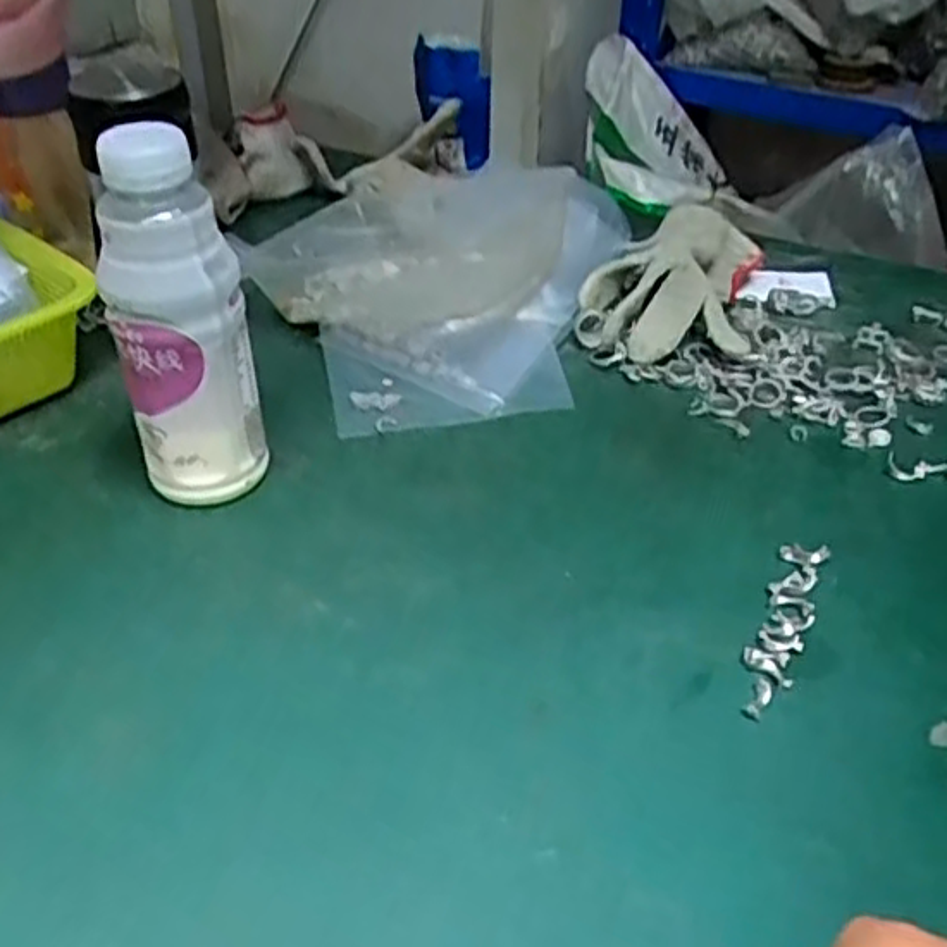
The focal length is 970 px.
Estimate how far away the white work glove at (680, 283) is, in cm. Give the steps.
Edges: (582, 284), (742, 283)
Actual size ≈ 11.4 cm
Size in pixels = √((742 - 582)² + (284 - 283)²) = 160 px
Distance from the camera = focal length × actual size / size in pixels = 970 × 11.4 / 160 = 69.1 cm
